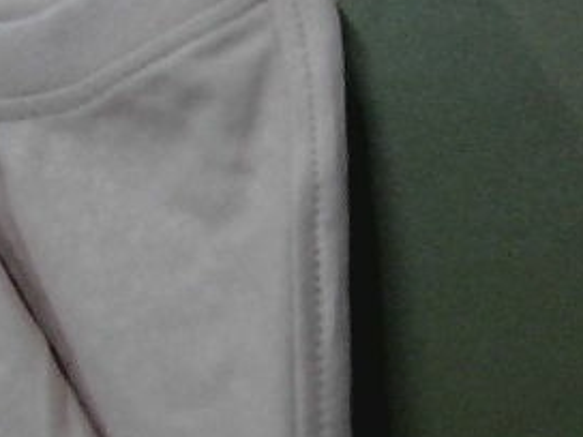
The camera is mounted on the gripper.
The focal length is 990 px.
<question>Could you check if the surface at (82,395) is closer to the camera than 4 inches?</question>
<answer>No.</answer>
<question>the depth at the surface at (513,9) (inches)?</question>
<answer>7.7 inches.</answer>
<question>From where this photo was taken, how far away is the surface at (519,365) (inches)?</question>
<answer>7.6 inches.</answer>
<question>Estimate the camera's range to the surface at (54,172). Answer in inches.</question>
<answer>8.1 inches.</answer>
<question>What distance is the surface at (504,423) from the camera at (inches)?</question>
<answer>7.6 inches.</answer>
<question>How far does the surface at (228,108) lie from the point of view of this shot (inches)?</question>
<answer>7.6 inches.</answer>
